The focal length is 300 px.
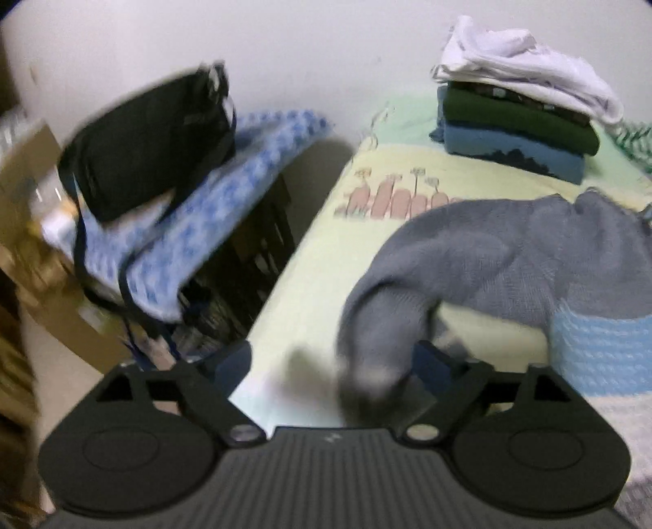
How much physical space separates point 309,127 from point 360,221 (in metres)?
0.309

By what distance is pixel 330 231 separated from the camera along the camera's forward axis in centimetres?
27.2

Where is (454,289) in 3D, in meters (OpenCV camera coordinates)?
(0.081, 0.013, 0.197)

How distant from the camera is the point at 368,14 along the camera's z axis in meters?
0.399

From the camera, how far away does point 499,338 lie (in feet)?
0.597

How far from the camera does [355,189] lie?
31.0 centimetres

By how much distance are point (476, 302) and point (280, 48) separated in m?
0.601

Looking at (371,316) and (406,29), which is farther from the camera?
(406,29)

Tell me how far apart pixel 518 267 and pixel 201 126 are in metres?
0.409

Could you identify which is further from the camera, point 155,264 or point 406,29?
point 406,29

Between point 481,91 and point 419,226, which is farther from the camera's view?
point 481,91

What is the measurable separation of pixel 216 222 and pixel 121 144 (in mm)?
201

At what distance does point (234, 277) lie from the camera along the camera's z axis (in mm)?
520

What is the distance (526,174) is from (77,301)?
50.62 inches

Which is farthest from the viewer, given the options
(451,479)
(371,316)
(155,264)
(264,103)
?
(264,103)

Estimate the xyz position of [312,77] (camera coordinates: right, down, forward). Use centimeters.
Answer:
(-4.8, -39.9, 53.2)

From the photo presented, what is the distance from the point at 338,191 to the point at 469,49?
0.213 m

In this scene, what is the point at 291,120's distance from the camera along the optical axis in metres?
0.505

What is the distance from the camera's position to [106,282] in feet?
1.067

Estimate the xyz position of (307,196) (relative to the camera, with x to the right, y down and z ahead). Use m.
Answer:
(-0.073, -0.192, 0.764)

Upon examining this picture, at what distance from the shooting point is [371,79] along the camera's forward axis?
20.00 inches

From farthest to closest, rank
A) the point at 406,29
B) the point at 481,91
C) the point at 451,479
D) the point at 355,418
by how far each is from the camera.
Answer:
the point at 406,29, the point at 481,91, the point at 355,418, the point at 451,479

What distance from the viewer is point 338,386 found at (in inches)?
7.04
